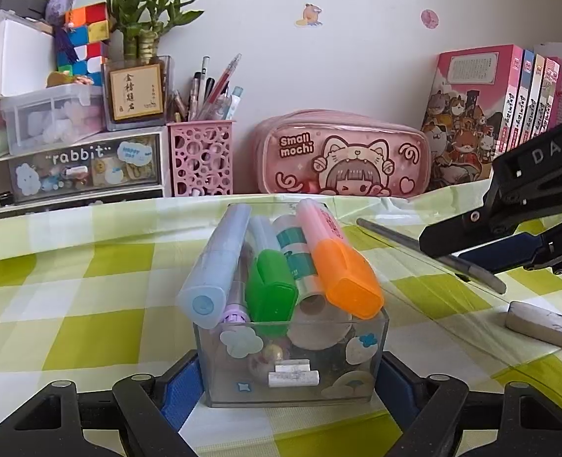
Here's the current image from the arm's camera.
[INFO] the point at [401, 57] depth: 0.483m
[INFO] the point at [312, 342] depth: 0.124m
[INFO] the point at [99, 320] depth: 0.201m
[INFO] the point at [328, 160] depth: 0.413m
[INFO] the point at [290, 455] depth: 0.118m
